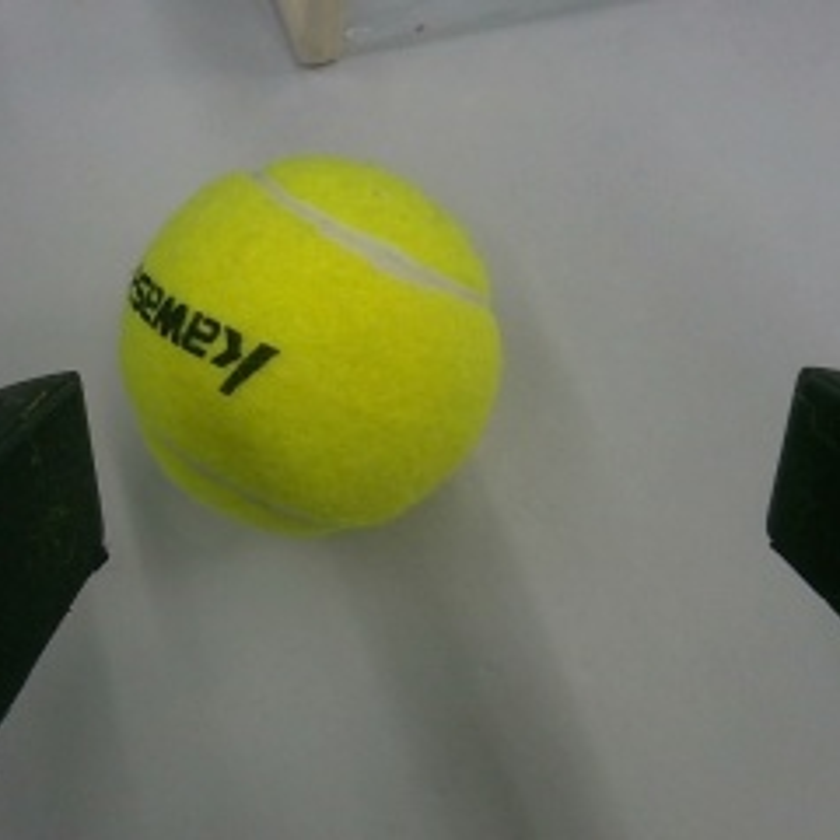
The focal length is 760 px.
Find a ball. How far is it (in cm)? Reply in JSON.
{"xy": [316, 344], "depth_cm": 11.0}
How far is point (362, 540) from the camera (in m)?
0.161
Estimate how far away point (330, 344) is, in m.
0.110
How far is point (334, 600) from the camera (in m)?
0.156
